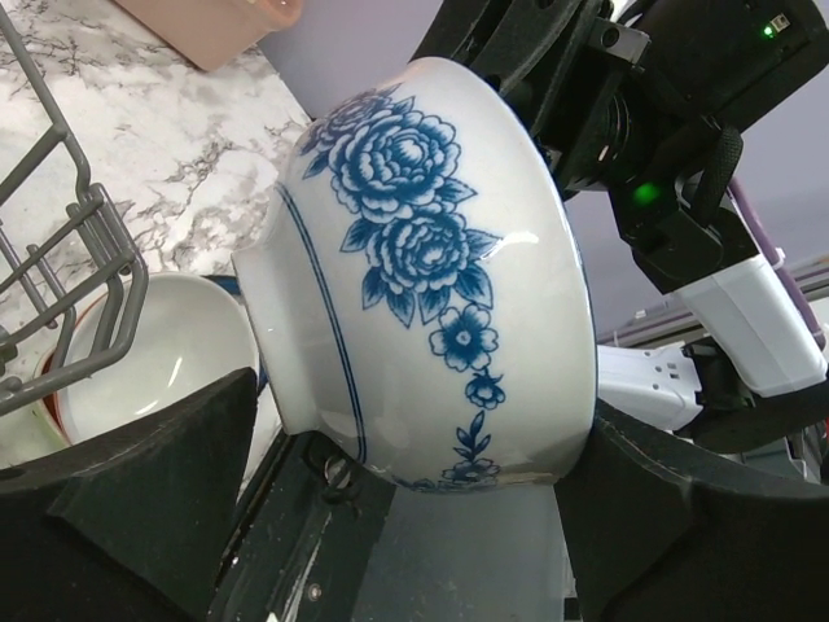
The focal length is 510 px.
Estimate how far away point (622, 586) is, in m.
0.085
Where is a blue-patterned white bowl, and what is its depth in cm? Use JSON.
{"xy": [412, 277], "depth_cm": 9.5}
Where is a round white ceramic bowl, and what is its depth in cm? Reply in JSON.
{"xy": [194, 337], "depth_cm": 30.8}
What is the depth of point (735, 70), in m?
0.215
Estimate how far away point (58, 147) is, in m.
0.356
